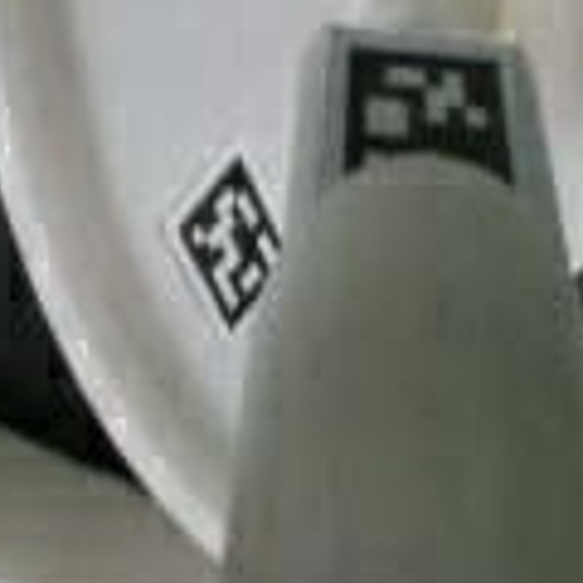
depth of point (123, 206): 19cm
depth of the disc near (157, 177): 19cm
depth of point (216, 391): 20cm
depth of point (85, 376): 19cm
